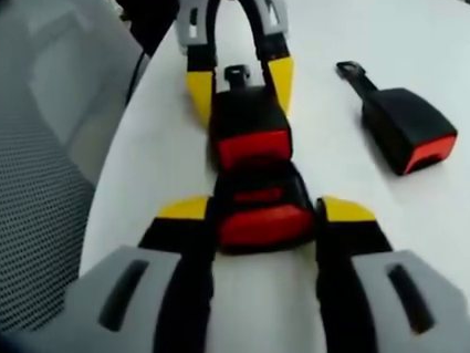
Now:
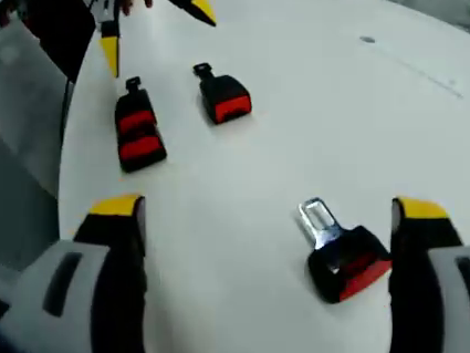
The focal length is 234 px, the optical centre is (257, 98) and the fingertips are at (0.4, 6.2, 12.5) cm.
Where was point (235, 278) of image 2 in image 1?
out of view
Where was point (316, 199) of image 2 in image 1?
out of view
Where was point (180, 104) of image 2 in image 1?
[326, 124]
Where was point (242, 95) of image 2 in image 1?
[450, 135]
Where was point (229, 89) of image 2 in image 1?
[432, 122]
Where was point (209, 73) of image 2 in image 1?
[366, 80]
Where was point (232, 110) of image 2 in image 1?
[429, 154]
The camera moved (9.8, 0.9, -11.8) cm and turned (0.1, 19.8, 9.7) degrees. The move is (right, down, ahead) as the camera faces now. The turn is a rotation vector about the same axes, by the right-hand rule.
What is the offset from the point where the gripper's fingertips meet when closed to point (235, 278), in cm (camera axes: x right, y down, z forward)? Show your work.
Same point in image 1: out of view, so can't triangulate
Estimated depth ~ 13.4 cm
Right of the camera ~ -1.6 cm
Down from the camera ~ 13.2 cm
From the fingertips = (right, down, depth) - fingertips = (-1.6, 13.2, 13.4) - (0.4, 6.2, 12.5) = (-2.0, 7.0, 0.9) cm
Would closing now pinch that exact spot? no
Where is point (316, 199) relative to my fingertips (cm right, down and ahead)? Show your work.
Same point in image 1: out of view, so can't triangulate
Estimated depth ~ 18.1 cm
Right of the camera ~ 5.0 cm
Down from the camera ~ 8.6 cm
From the fingertips = (right, down, depth) - fingertips = (5.0, 8.6, 18.1) - (0.4, 6.2, 12.5) = (4.6, 2.4, 5.6) cm
Would closing now pinch that exact spot? no
